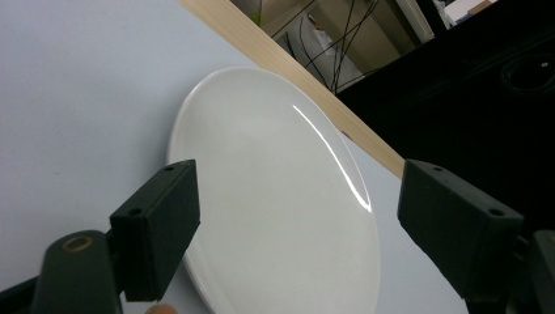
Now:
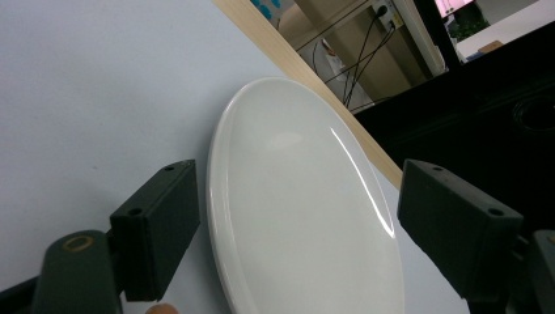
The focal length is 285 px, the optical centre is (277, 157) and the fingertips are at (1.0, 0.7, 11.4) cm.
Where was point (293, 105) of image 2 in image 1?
[261, 91]
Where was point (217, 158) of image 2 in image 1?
[175, 155]
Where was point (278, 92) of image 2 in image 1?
[243, 80]
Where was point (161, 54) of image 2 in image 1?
[117, 54]
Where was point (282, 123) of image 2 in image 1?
[250, 111]
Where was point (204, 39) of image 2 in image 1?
[163, 35]
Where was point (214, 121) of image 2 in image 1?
[173, 115]
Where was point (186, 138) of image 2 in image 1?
[146, 135]
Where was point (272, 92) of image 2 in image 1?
[237, 81]
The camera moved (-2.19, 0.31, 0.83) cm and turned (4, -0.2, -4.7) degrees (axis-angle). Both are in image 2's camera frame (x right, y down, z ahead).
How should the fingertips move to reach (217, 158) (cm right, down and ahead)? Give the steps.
Same point in image 1: (175, 155)
Lens distortion: small
Without the rotation = (175, 155) rotated by (-4, 0.2, 4.7) degrees = (176, 167)
Shift in x = 176 - 217 = -41 px
Pixels from centre = 176 - 277 = -101 px
Depth = (focal length × move right - pixels from centre × move ahead) / shift = (285 × (-2.19) - (-101) × 0.83) / (-41) = (-624.15 - (-83.83)) / (-41) = -540.32 / (-41) = 13.2 cm
Right of the camera = (x - centre x) × depth / focal length = (217 - 277) × 13.2 / 285 = -2.8 cm
Down from the camera = (y - centre y) × depth / focal length = (158 - 157) × 13.2 / 285 = 0.0 cm
Offset = (right, down, depth) - fingertips = (-2.8, 0.0, 13.2) - (1.0, 0.7, 11.4) = (-3.8, -0.7, 1.8) cm
Is that point where the fingertips would close? no
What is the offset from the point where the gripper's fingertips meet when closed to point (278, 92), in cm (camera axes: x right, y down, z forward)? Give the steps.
Same point in image 1: (243, 80)
Lens distortion: small
Without the rotation = (243, 80) rotated by (-4, 0.2, 4.7) degrees = (250, 99)
Shift in x = 250 - 278 = -28 px
Pixels from centre = 250 - 277 = -27 px
Depth = (focal length × move right - pixels from centre × move ahead) / shift = (285 × (-2.19) - (-27) × 0.83) / (-28) = (-624.15 - (-22.41)) / (-28) = -601.74 / (-28) = 21.5 cm
Right of the camera = (x - centre x) × depth / focal length = (278 - 277) × 21.5 / 285 = 0.1 cm
Down from the camera = (y - centre y) × depth / focal length = (92 - 157) × 21.5 / 285 = -4.9 cm
Offset = (right, down, depth) - fingertips = (0.1, -4.9, 21.5) - (1.0, 0.7, 11.4) = (-0.9, -5.6, 10.1) cm
Is that point where the fingertips would close? no
